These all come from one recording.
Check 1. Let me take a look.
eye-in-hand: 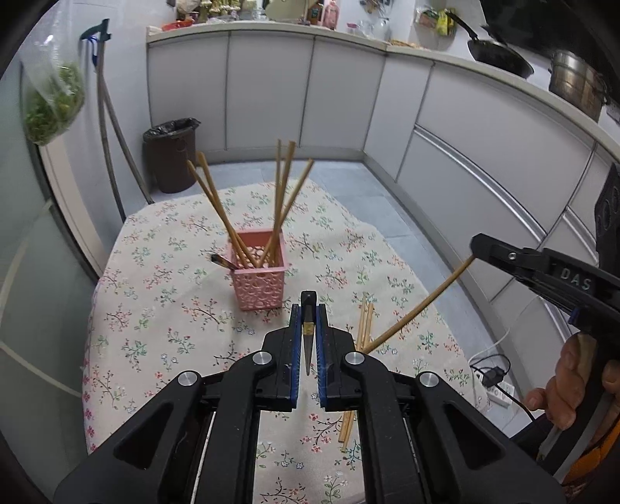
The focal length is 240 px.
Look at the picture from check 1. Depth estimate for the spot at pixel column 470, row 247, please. ~15.4 centimeters
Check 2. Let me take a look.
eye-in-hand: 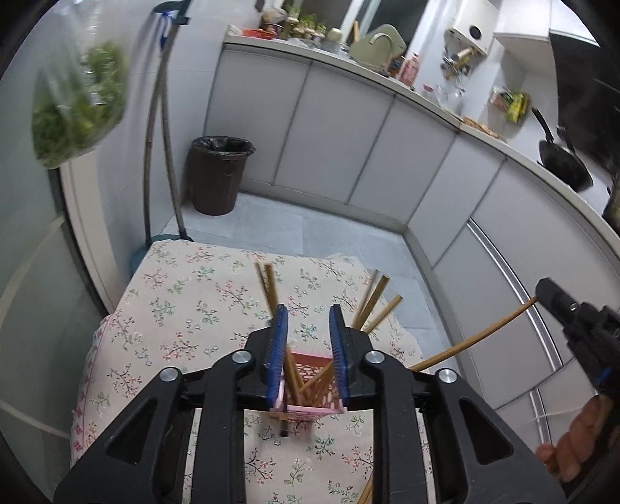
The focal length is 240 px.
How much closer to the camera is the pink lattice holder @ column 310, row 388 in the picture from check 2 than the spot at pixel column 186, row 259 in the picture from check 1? 12.3 centimeters
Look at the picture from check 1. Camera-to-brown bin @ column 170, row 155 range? ~83.8 centimeters
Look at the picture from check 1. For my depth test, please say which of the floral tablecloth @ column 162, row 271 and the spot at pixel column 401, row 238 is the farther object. The spot at pixel column 401, row 238
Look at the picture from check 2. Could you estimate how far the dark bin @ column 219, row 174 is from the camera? ~86.8 centimeters
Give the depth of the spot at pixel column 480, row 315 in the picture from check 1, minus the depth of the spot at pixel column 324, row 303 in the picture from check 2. 25.2 centimeters
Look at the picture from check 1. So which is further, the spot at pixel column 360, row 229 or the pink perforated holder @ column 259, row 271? The spot at pixel column 360, row 229
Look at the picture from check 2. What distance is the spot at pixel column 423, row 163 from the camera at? ~110.6 centimeters
